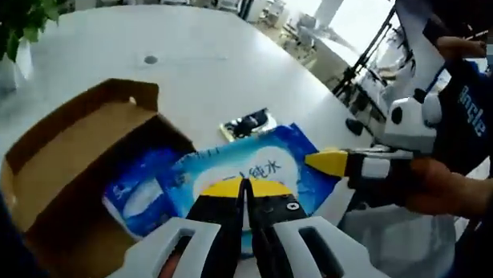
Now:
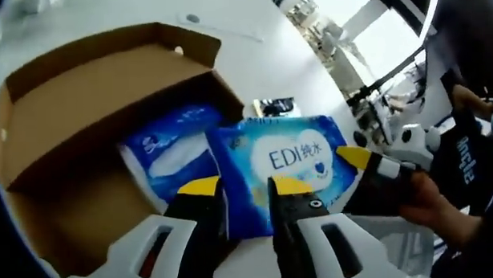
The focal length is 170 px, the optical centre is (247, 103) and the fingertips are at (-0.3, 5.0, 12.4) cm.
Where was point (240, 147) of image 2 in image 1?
[186, 183]
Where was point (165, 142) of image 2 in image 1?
[129, 188]
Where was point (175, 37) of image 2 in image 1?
[126, 90]
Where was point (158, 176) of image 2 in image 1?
[130, 216]
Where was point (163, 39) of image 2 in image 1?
[118, 94]
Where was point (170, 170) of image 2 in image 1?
[140, 209]
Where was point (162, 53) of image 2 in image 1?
[119, 106]
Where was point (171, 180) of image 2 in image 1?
[142, 217]
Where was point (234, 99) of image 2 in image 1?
[181, 136]
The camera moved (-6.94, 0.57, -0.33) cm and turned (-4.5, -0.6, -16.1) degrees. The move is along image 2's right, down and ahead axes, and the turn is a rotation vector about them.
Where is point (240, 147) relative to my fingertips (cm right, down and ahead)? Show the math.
Same point in image 1: (186, 183)
Lens distortion: too large to triangulate
Depth by eye ≈ 13.4 cm
Right of the camera = (x - centre x) × depth / focal length = (240 - 247) × 13.4 / 170 = -0.6 cm
Down from the camera = (y - centre y) × depth / focal length = (147 - 103) × 13.4 / 170 = 3.5 cm
Offset = (right, down, depth) - fingertips = (-0.6, 3.5, 13.4) - (-0.3, 5.0, 12.4) = (-0.3, -1.5, 1.0) cm
Between the fingers? maybe
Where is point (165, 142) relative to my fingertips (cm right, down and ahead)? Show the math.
Same point in image 1: (129, 188)
Lens distortion: too large to triangulate
Depth by eye ≈ 15.4 cm
Right of the camera ≈ -8.2 cm
Down from the camera ≈ 4.0 cm
Offset = (right, down, depth) - fingertips = (-8.2, 4.0, 15.4) - (-0.3, 5.0, 12.4) = (-7.9, -1.0, 3.0) cm
Between the fingers? no
